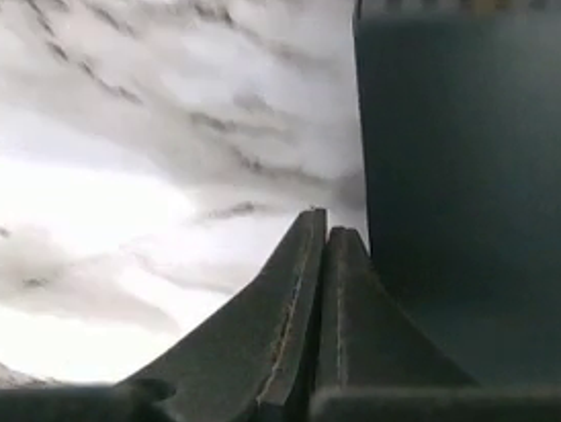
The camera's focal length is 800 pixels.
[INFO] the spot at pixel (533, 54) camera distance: 11 centimetres
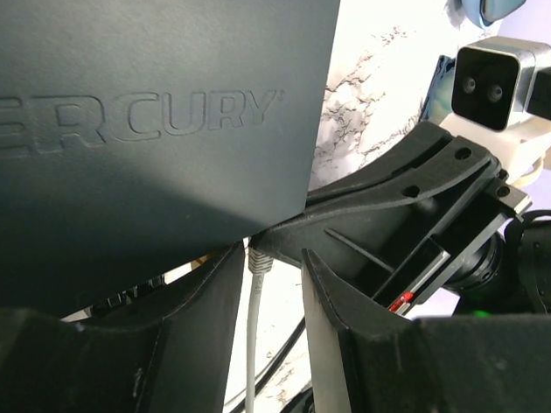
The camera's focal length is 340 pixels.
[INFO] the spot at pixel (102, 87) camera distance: 8 centimetres
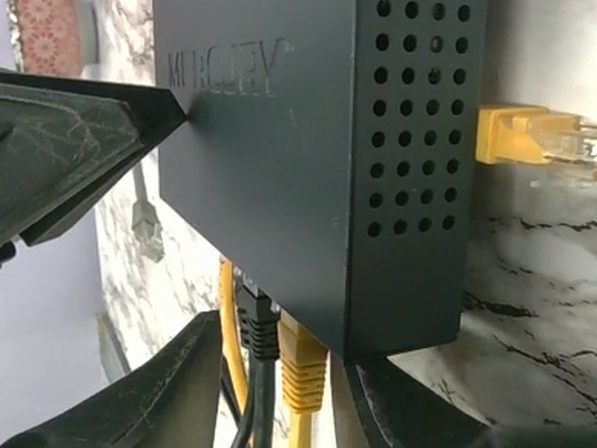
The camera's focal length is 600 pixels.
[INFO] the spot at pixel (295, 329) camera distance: 14 centimetres
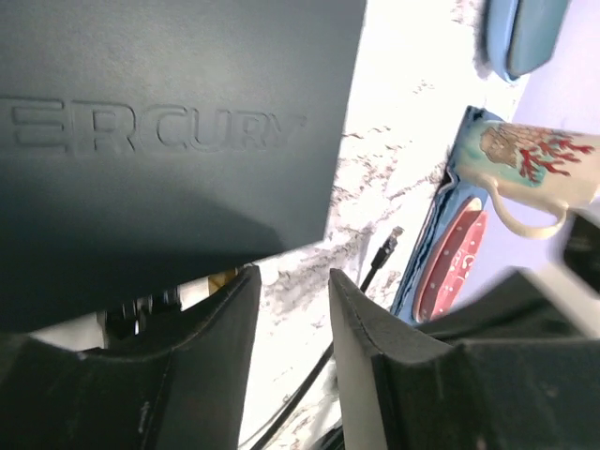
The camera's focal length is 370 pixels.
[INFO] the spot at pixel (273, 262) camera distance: 22 centimetres
